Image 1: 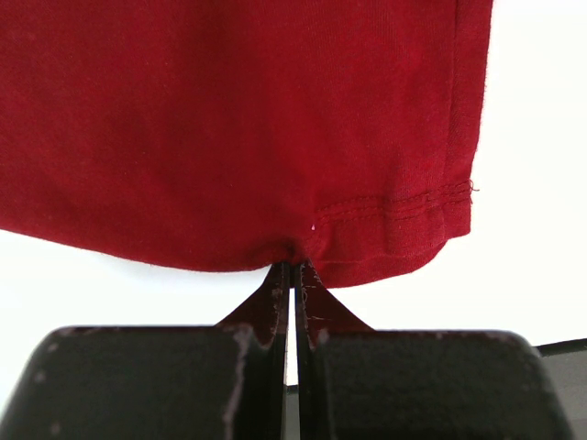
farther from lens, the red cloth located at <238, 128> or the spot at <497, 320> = The spot at <497, 320>.
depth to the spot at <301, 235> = 14.2 cm.
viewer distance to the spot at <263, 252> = 14.7 cm.
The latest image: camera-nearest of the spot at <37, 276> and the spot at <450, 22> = The spot at <450, 22>.
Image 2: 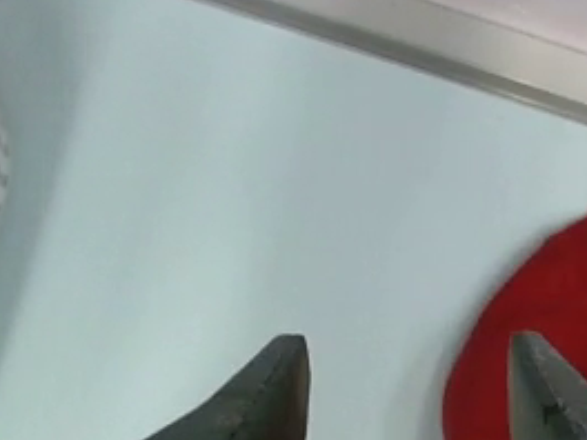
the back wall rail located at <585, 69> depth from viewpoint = 33.8 cm.
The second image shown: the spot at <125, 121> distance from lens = 35.5 cm.
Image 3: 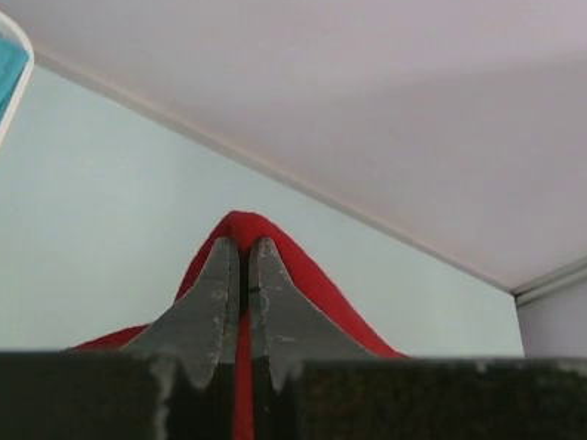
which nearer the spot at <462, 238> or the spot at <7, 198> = The spot at <7, 198>.
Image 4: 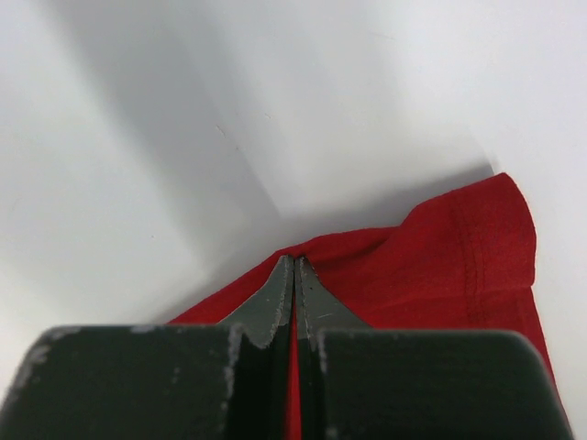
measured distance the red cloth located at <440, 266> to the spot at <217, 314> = 10.1 cm.
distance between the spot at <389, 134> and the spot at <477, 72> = 4.0 cm.
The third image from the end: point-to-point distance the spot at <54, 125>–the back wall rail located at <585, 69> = 21.2 cm.
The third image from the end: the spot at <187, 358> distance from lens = 33.7 cm.
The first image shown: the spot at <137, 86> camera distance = 11.3 cm.
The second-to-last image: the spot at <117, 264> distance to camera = 69.3 cm.
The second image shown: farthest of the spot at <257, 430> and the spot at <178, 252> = The spot at <178, 252>.
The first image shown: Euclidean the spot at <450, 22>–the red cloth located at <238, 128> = 7.2 cm.
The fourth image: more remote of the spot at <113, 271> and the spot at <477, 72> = The spot at <113, 271>.
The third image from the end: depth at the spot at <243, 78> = 35.3 cm.
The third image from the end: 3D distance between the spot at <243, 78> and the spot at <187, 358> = 11.2 cm.
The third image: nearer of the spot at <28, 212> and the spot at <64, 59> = The spot at <28, 212>.
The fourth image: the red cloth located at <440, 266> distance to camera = 14.8 cm.
